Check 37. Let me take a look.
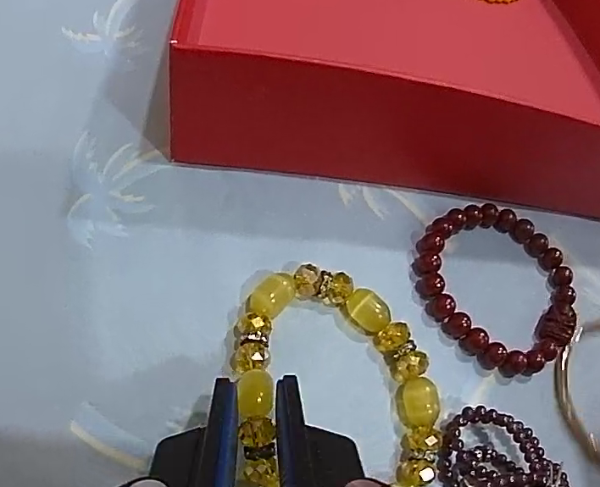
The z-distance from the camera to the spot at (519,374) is 157 mm.
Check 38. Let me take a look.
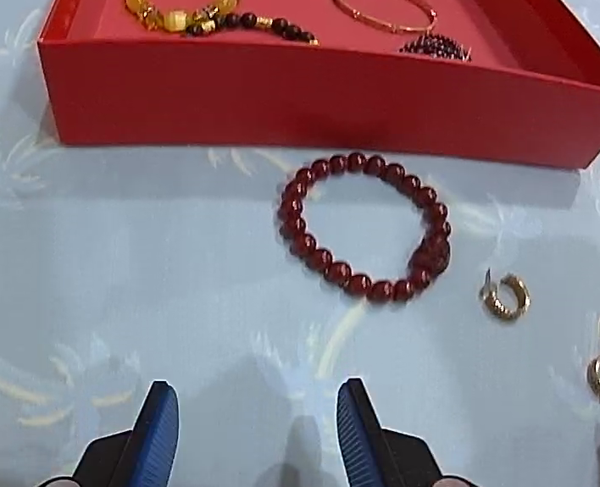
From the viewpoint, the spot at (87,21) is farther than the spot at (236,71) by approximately 40 mm.
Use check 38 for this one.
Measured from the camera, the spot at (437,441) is 150 mm away.
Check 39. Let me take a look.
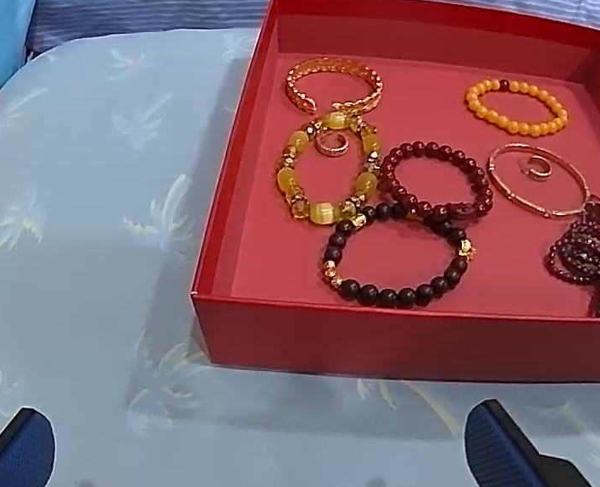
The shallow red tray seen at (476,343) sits 171 mm from the camera.
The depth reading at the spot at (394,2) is 315 mm.
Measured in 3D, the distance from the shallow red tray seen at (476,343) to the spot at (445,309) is 48 mm.
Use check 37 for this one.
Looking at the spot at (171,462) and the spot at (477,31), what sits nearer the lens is the spot at (171,462).
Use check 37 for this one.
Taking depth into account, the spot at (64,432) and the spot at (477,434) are 118 mm apart.
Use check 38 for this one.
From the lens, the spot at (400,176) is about 200 mm away.
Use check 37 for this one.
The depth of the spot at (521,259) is 181 mm.
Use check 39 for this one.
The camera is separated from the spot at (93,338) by 208 mm.
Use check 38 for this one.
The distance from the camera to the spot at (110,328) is 150 mm.
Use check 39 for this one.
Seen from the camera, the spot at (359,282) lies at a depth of 227 mm.
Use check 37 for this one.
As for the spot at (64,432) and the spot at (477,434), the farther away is the spot at (477,434).
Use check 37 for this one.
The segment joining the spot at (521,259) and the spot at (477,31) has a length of 145 mm.
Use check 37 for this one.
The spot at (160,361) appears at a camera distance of 136 mm.
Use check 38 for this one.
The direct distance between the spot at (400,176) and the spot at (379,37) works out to 104 mm.
